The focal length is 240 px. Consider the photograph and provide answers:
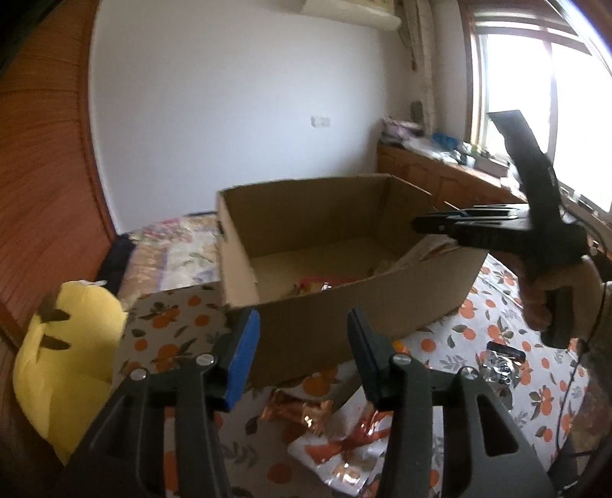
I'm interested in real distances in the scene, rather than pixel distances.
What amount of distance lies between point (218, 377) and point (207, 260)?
31.51 inches

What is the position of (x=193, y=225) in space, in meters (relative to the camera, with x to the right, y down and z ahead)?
(-0.530, -0.140, 1.034)

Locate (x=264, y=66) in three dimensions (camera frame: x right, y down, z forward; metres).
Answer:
(-0.308, -1.450, 1.373)

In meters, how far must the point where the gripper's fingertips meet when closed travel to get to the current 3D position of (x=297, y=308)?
0.017

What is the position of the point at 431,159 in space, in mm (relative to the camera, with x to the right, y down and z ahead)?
(954, -706, 1471)

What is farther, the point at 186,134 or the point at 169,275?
the point at 186,134

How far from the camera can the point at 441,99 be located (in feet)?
4.849

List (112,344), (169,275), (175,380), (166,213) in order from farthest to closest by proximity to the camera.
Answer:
1. (166,213)
2. (169,275)
3. (112,344)
4. (175,380)

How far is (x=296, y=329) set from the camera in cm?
16.0

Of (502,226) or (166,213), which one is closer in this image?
(502,226)

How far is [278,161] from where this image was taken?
73.24 inches

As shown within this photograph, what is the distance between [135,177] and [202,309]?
6.082ft

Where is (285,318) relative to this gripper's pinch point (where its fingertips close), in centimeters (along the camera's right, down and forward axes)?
(-1.2, 0.7, 1.8)

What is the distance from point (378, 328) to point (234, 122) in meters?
1.848

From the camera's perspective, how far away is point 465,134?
1415 mm

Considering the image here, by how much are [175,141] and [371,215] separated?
172.9cm

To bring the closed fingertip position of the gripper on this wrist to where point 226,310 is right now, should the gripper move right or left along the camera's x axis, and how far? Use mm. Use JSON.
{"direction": "left", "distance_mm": 47}

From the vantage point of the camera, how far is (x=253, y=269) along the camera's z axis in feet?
1.181

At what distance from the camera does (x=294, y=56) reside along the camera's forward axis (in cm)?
138.6

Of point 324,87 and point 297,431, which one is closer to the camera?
point 297,431

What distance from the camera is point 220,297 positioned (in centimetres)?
31.2

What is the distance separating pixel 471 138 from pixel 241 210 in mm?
1996

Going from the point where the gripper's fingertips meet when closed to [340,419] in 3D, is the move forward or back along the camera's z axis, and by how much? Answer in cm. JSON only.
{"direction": "forward", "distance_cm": 2.9}

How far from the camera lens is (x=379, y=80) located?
1669mm

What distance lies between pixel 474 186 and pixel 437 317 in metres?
1.391

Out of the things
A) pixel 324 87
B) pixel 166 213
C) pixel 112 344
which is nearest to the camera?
pixel 112 344

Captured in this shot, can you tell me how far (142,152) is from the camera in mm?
1402
